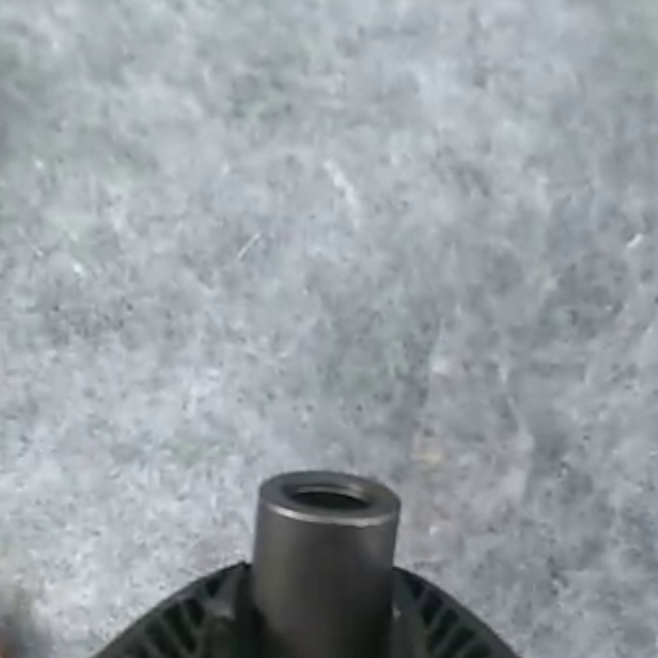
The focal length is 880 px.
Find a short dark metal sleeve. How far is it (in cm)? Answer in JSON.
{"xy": [326, 528], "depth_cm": 11.5}
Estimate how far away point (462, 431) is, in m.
0.151
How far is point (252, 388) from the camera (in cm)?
15.3
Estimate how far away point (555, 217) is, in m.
0.147
